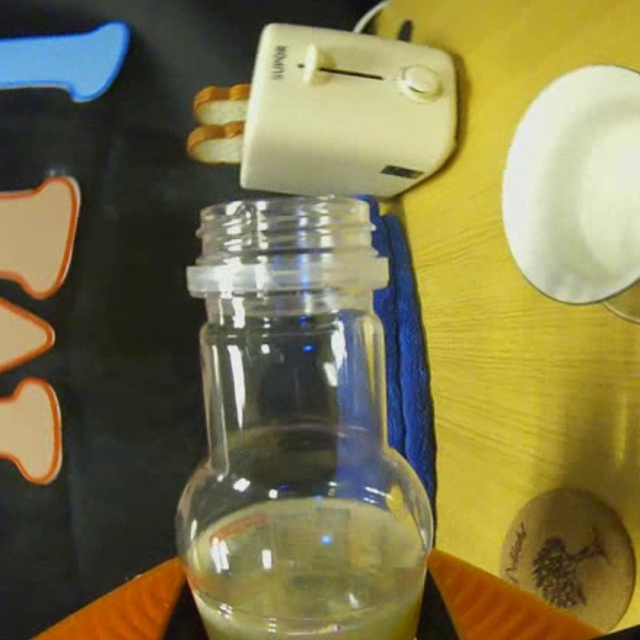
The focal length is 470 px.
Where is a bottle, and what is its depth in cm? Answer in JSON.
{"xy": [302, 510], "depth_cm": 9.0}
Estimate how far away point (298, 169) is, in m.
0.357
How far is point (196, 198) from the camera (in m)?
0.481
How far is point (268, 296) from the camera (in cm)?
8.5
